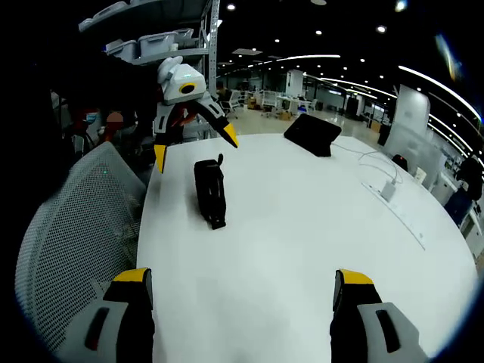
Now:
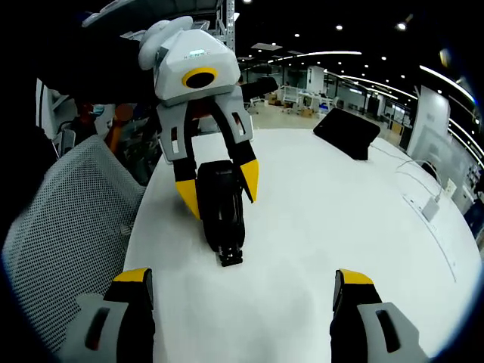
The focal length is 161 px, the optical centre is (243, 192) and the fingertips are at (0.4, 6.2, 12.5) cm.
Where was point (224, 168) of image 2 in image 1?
[212, 163]
